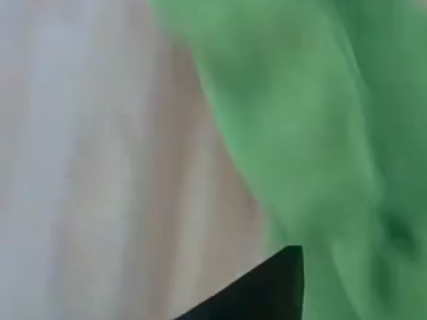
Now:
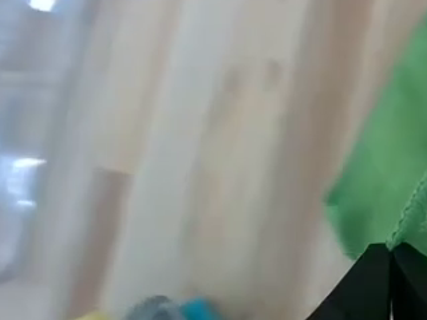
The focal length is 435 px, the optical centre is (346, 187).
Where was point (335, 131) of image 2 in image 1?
[187, 195]
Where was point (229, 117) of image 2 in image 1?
[92, 190]
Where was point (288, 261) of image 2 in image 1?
[154, 316]
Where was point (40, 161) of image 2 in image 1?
out of view
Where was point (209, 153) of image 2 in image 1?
[75, 225]
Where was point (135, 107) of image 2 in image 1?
out of view
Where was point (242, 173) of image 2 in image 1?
[108, 240]
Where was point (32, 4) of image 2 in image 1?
out of view
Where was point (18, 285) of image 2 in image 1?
out of view
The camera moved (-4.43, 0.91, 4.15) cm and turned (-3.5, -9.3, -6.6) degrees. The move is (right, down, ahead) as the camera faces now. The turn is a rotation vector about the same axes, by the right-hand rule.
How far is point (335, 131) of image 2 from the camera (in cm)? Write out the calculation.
Match in image 1: (187, 195)
Lens distortion: small
Corrected for the turn = (187, 195) rotated by (3.5, 9.3, 6.6) degrees = (264, 155)
Disparity in x = 264 − 335 = -71 px
Pixels from centre = 264 − 346 = -82 px
Depth = (focal length × move right − pixels from centre × move ahead) / disparity = (435 × (-4.43) − (-82) × 4.15) / (-71) = (-1927.05 − (-340.3)) / (-71) = -1586.75 / (-71) = 22.3 cm
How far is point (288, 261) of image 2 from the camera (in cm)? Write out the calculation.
Match in image 1: (154, 316)
Lens distortion: small
Corrected for the turn = (154, 316) rotated by (3.5, 9.3, 6.6) degrees = (224, 264)
Disparity in x = 224 − 288 = -64 px
Pixels from centre = 224 − 346 = -122 px
Depth = (focal length × move right − pixels from centre × move ahead) / disparity = (435 × (-4.43) − (-122) × 4.15) / (-64) = (-1927.05 − (-506.3)) / (-64) = -1420.75 / (-64) = 22.2 cm
